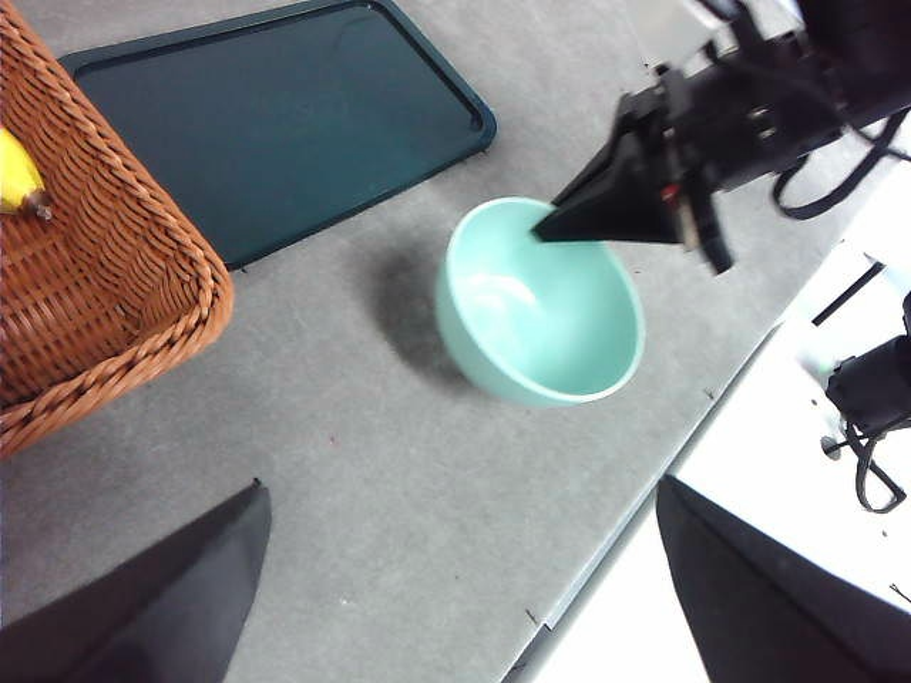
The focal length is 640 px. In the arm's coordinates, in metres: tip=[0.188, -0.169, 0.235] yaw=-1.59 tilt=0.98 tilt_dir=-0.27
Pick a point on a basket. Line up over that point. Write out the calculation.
Basket: at (116, 290)
Spot straight below the gripper: (309, 654)
Offset right in the picture ~ -0.118 m
Offset up in the picture ~ 0.156 m
Picture right, in the arm's axes = (cos(yaw), sin(yaw)) = (cos(-1.59), sin(-1.59)) = (-0.019, -1.000)
Picture up, in the arm's axes = (-sin(yaw), cos(yaw)) = (1.000, -0.019)
Move = offset right * picture right + offset up * picture up = -0.118 * (-0.019, -1.000) + 0.156 * (1.000, -0.019) = (0.158, 0.115) m
New position = tip + move = (0.188, -0.169) + (0.158, 0.115) = (0.346, -0.054) m
Distance to move = sqrt(0.158**2 + 0.115**2) = 0.195 m
Lined up to begin with (within 0.02 m)? 0.195 >= 0.02, so no
